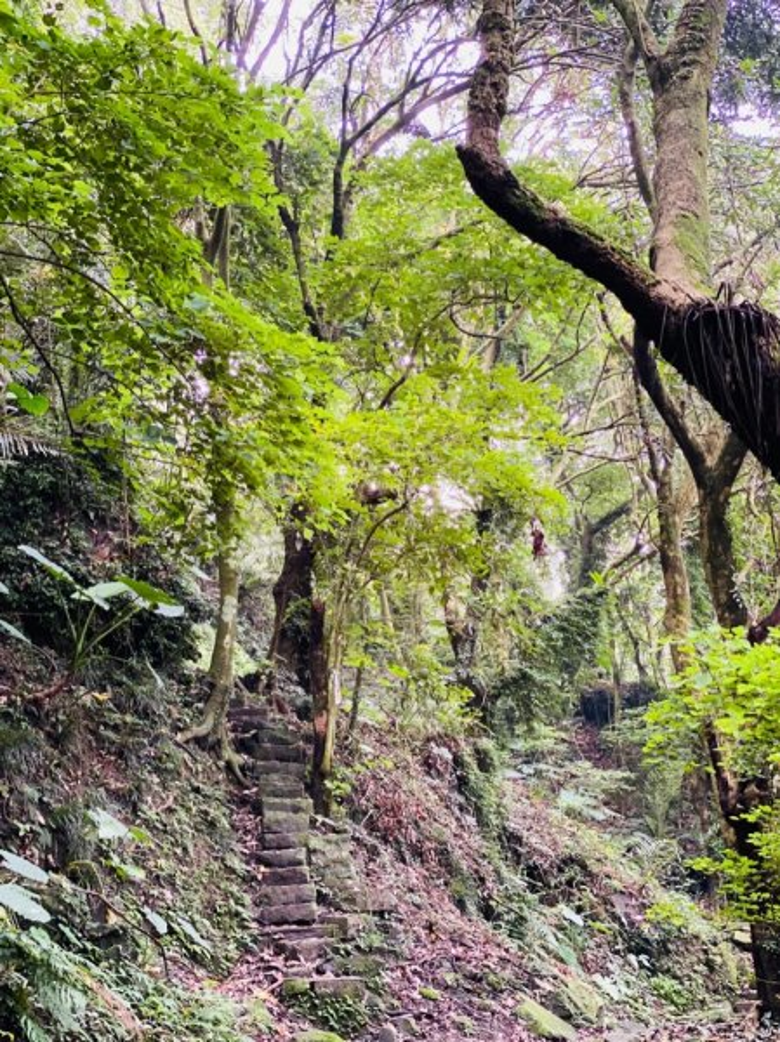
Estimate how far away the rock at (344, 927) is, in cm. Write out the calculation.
Opposite edges: (318, 922), (363, 925)
Physical span ~ 36.1 cm
Apparent span = sqrt((363 - 318)**2 + (925 - 922)**2) = 45 px
Focal length ~ 800 px
Distance from the camera = focal length * physical span / apparent span = 800 * 36.1 / 45 = 641.8 cm
